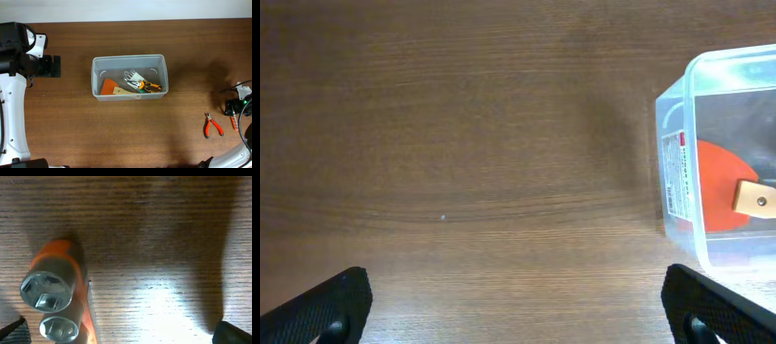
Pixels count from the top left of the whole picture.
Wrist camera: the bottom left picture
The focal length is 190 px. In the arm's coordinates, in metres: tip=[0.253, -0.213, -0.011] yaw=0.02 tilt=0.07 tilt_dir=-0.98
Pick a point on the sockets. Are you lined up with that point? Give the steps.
Sockets: pixel (59, 313)
Going straight down, the gripper lands at: (118, 327)
Error right in the image ≈ -0.020 m
Error up in the image ≈ 0.029 m
Image right, in the arm's axes = (cos(yaw), sin(yaw)) = (cos(0.02), sin(0.02)) = (1.000, 0.020)
Image up, in the arm's axes = (-sin(yaw), cos(yaw)) = (-0.020, 1.000)
Move = error right × image right + error up × image up = -0.020 × (1.000, 0.020) + 0.029 × (-0.020, 1.000) = (-0.021, 0.029) m
New position = tip + move = (0.253, -0.213) + (-0.021, 0.029) = (0.232, -0.184) m
Length of the move = √((-0.021)² + 0.029²) = 0.036 m
Lined up (within 0.02 m)? 0.036 ≥ 0.02, so no
